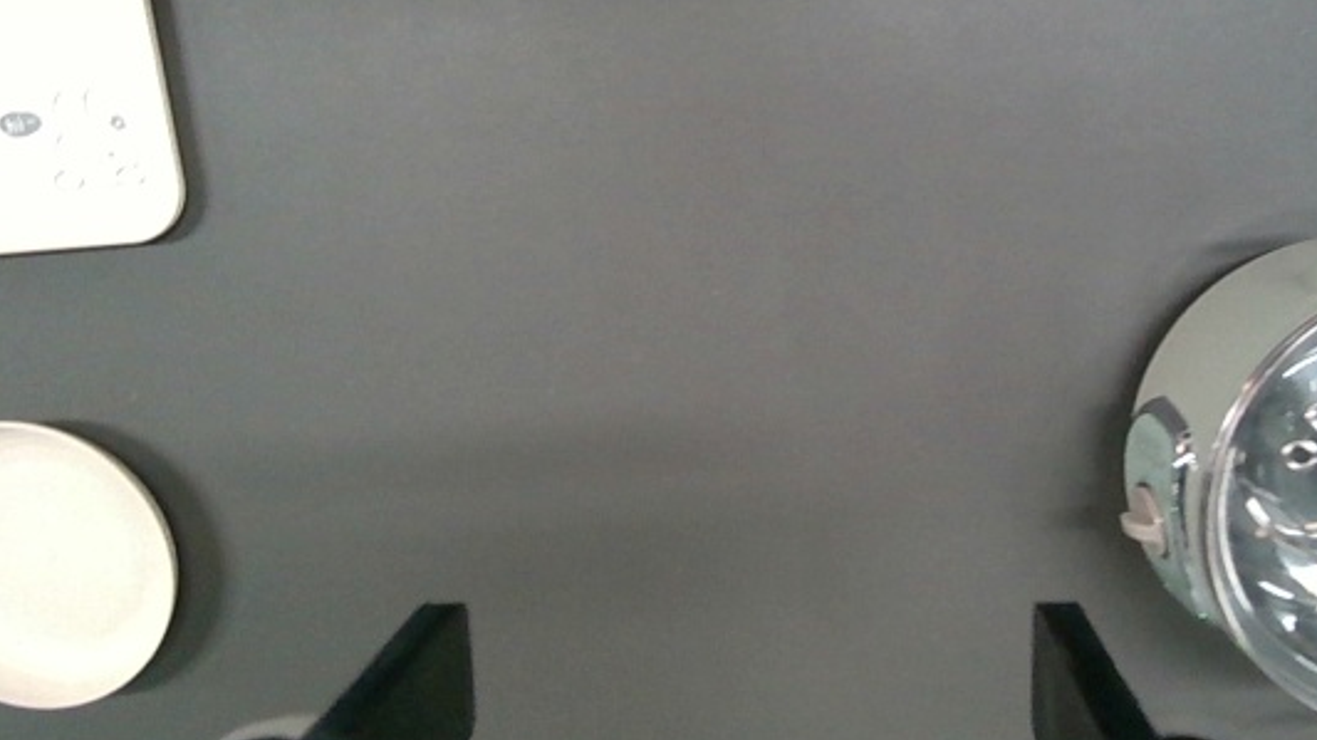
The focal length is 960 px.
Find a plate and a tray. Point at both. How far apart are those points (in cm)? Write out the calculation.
Plate: at (68, 567), depth ~ 64.4 cm
Tray: at (73, 73), depth ~ 59.2 cm
Offset across the image ~ 32.7 cm
Depth offset = 64.4 - 59.2 = 5.2 cm
Straight-line distance = sqrt(offset across the image**2 + depth offset**2) = sqrt(32.7**2 + 5.2**2) = 33.1 cm
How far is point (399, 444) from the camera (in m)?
0.62
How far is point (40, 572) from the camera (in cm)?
64.6
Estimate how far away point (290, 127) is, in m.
0.59
